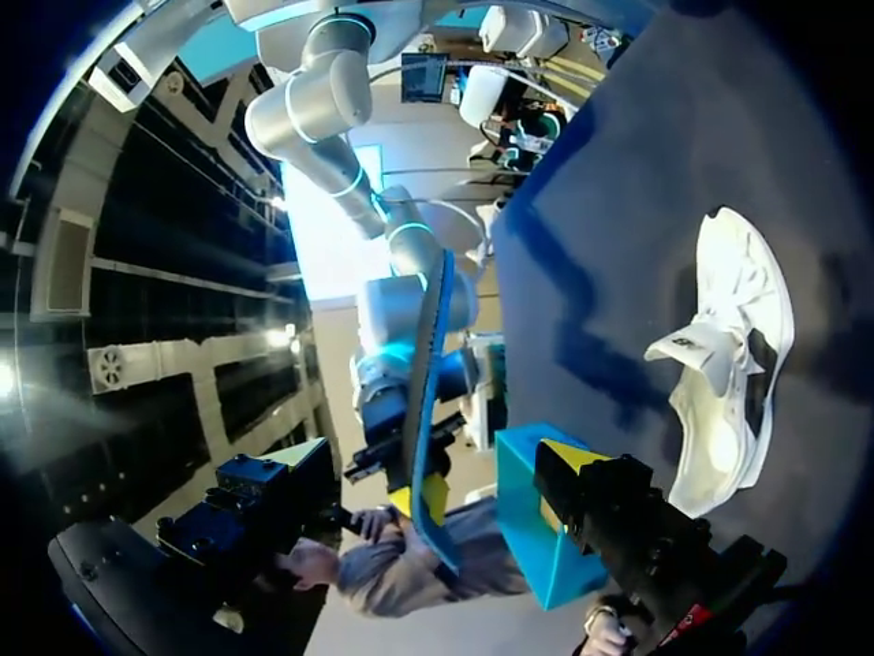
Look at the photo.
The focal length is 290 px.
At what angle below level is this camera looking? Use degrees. 5
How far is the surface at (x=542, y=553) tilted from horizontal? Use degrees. 90
